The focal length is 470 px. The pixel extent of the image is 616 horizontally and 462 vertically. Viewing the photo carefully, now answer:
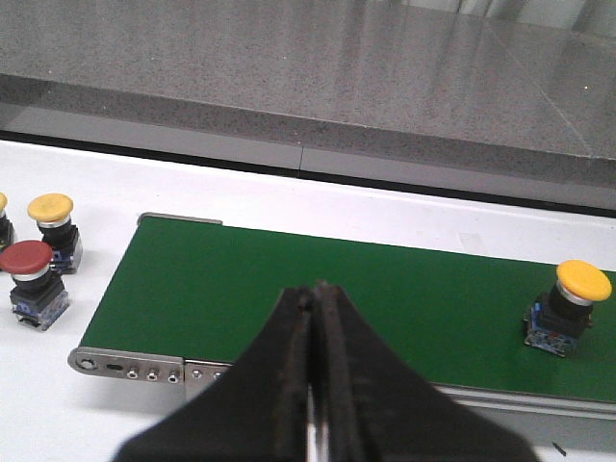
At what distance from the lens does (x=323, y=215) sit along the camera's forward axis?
598mm

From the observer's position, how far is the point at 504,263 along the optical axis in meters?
0.465

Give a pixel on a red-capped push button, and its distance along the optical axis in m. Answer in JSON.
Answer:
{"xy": [34, 283], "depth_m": 0.391}

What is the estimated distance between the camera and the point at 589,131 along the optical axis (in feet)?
2.214

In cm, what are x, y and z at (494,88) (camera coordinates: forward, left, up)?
(75.6, -29.5, 19.4)

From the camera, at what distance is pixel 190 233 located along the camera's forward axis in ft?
1.443

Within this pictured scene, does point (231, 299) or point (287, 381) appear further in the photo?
point (231, 299)

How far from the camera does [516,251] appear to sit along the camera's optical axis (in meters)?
0.592

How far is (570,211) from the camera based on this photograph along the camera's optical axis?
67.5 centimetres

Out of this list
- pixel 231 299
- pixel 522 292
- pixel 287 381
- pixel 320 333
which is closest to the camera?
pixel 287 381

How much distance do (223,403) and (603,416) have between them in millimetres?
410

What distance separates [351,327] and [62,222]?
0.415 m

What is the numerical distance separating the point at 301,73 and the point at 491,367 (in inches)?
19.23

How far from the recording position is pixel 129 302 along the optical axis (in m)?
0.369

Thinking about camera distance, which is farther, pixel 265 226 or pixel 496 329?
pixel 265 226

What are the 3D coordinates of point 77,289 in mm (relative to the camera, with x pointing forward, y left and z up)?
(458, 223, -77)

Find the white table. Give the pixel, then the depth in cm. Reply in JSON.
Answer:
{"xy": [58, 386], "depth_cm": 38.0}

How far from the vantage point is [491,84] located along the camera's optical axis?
0.770 m

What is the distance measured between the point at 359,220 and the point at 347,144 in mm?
102
